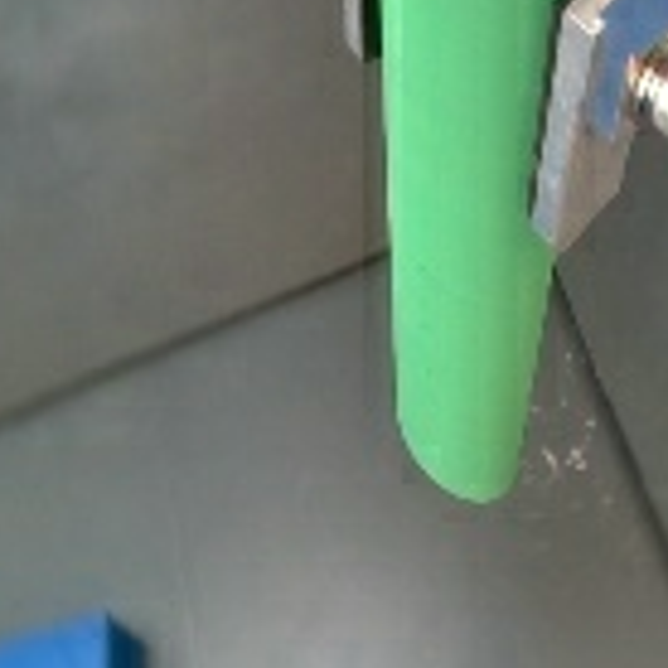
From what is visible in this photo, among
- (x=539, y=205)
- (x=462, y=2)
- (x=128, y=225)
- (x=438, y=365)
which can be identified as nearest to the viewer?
(x=462, y=2)

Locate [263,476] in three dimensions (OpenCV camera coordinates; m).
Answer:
(-0.039, 0.061, 0.447)

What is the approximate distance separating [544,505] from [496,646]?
63 mm

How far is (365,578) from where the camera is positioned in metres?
0.418

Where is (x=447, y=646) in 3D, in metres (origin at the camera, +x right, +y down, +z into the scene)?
(0.060, 0.121, 0.399)

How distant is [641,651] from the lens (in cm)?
38.1

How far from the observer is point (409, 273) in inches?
7.29

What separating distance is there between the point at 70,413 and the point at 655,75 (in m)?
0.433

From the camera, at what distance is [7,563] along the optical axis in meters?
0.453

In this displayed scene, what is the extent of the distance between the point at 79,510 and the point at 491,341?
33.8 cm

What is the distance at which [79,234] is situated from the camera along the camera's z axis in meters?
0.456

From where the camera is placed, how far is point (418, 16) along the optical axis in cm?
13.1

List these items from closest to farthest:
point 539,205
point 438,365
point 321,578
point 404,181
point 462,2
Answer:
point 462,2
point 539,205
point 404,181
point 438,365
point 321,578

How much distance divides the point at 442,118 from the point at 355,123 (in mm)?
319

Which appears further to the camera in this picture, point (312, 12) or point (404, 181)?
point (312, 12)

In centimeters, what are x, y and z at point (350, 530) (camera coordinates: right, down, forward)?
(1.1, 8.1, 42.9)

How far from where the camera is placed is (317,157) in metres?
0.460

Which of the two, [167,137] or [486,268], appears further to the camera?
[167,137]

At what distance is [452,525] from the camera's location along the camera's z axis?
1.378 feet

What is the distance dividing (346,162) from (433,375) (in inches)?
10.96

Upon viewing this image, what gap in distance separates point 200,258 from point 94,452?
0.105 m

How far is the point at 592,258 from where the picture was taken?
43.2 cm

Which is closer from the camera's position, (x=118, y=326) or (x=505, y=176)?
(x=505, y=176)
